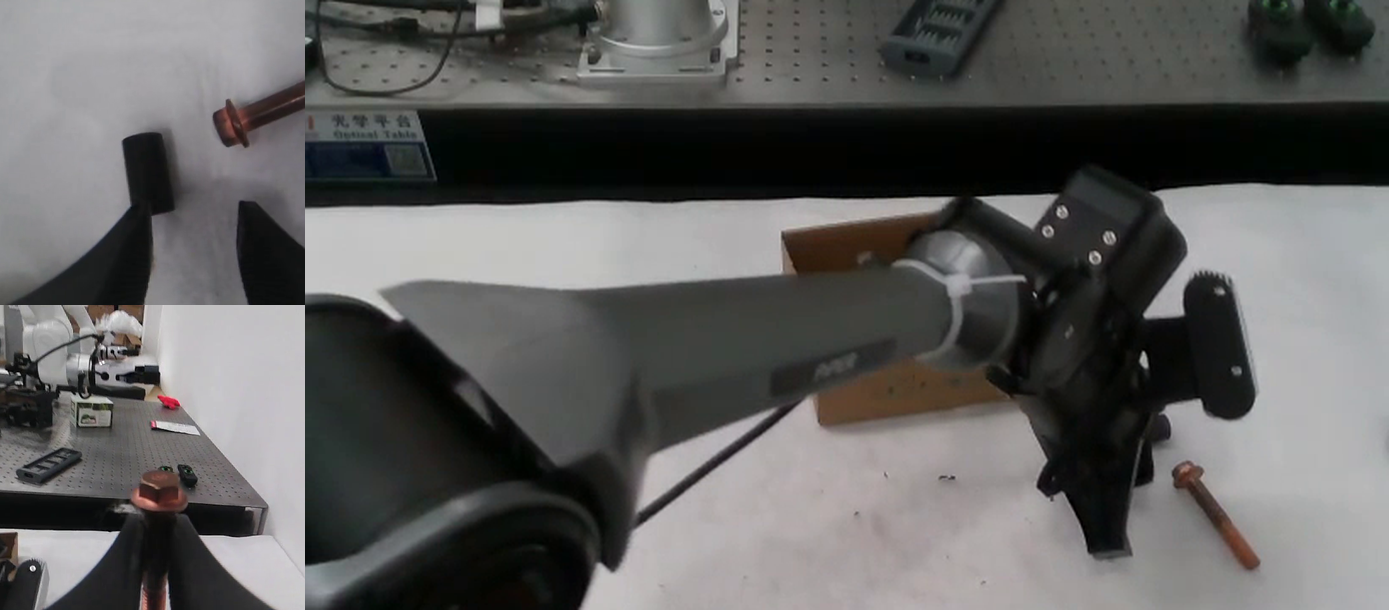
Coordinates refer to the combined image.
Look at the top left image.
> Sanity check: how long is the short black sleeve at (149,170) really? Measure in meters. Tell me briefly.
Roughly 0.036 m at its longest.
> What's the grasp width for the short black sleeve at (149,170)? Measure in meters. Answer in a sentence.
My estimate is 0.019 m.
